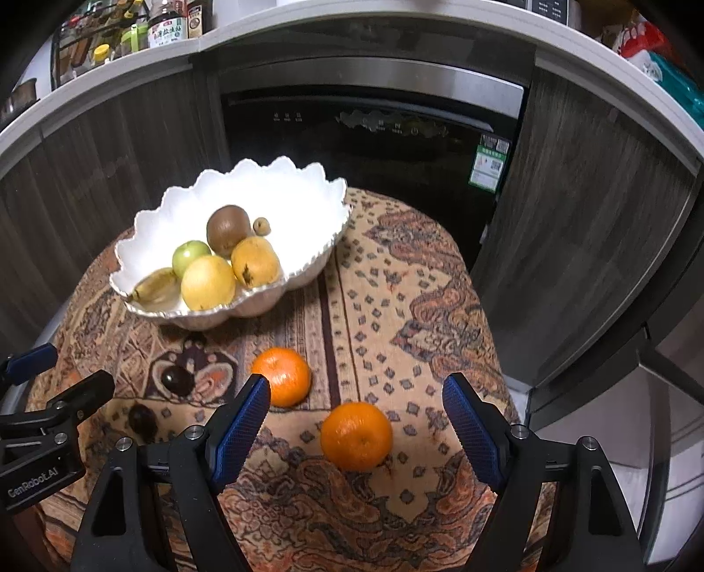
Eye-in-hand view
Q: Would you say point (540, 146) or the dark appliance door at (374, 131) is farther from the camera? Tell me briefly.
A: the dark appliance door at (374, 131)
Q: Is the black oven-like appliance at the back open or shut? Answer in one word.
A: Shut
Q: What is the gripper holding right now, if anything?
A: Nothing, it's empty
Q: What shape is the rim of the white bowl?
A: Scalloped, with a wavy edge
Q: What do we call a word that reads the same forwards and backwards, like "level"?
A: It is called a palindrome.
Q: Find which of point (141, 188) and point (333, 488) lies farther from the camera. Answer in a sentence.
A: It would be point (141, 188).
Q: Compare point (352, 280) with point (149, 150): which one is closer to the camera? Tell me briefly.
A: Going with point (352, 280).
